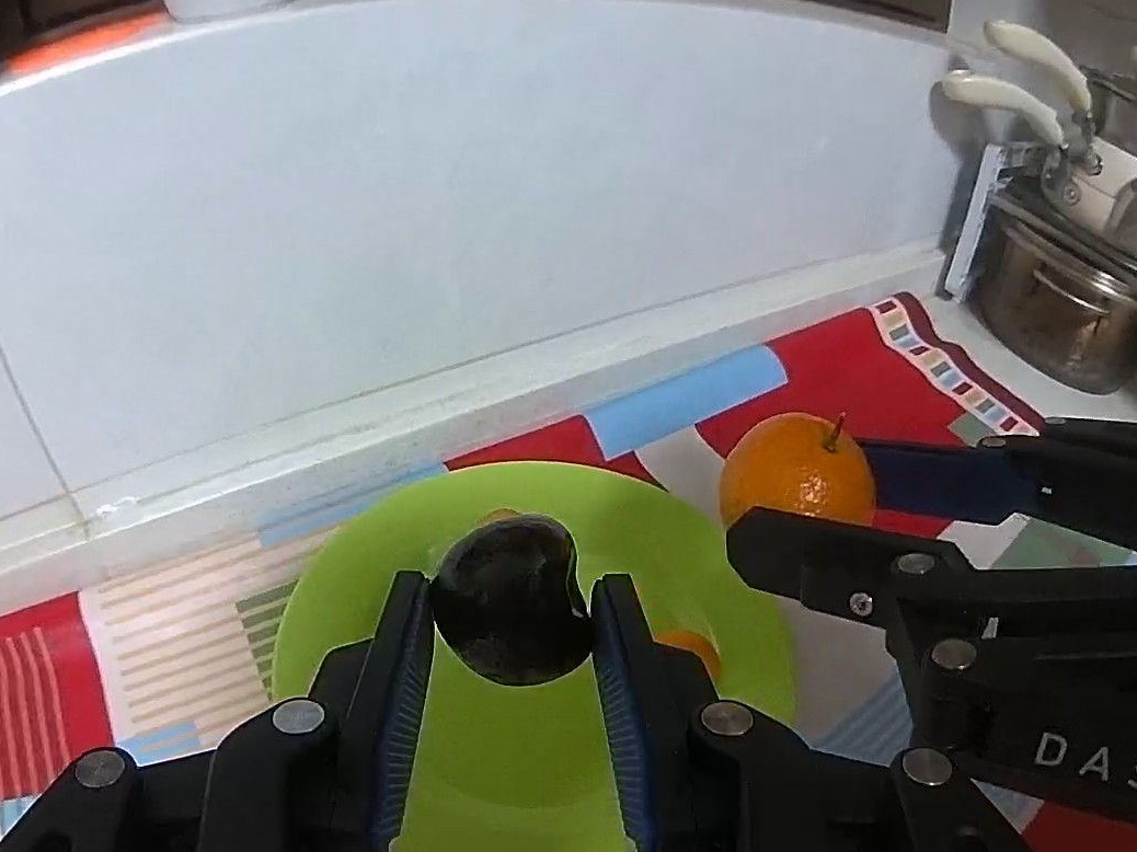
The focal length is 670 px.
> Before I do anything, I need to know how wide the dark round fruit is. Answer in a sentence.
A gripper closing on the dark round fruit needs an opening of about 25 mm.
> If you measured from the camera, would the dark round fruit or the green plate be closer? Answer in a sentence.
Looking at the dark round fruit and the green plate, the camera sits closer to the dark round fruit.
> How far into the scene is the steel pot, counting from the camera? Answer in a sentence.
From where the picture was taken, the steel pot is about 437 mm away.
